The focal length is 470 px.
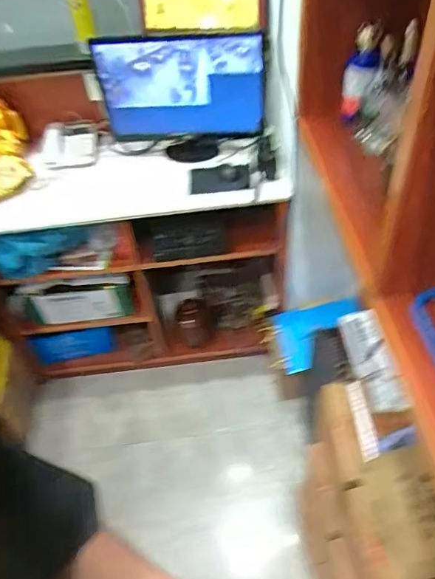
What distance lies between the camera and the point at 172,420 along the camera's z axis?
73.57 inches

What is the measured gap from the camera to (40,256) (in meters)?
1.558

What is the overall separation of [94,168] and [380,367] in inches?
43.95

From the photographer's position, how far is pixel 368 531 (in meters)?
0.809

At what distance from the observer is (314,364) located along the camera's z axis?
155.4cm

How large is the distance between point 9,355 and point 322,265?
4.069ft

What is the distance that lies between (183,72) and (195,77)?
38mm

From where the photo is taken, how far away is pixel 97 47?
1466mm

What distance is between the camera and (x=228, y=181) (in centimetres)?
149.9

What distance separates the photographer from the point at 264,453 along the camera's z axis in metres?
1.702

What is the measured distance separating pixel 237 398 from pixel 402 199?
1.341m

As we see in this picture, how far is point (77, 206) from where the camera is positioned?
1466 mm

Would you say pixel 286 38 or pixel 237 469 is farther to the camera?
pixel 237 469

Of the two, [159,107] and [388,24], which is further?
[159,107]

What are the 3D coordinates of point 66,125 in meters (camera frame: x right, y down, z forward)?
(-0.531, -0.577, 1.720)

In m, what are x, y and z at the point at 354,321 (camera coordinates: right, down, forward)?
(0.392, 0.093, 1.335)

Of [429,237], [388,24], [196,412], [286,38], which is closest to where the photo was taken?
[429,237]

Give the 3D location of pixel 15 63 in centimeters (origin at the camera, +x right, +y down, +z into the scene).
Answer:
(-66.0, -73.4, 161.0)

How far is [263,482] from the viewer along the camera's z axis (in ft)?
5.320

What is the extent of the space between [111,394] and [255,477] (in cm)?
69.0

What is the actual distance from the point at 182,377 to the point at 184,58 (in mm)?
1168

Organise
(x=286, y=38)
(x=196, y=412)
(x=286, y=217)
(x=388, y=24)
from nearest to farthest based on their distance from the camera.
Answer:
(x=388, y=24) < (x=286, y=38) < (x=286, y=217) < (x=196, y=412)
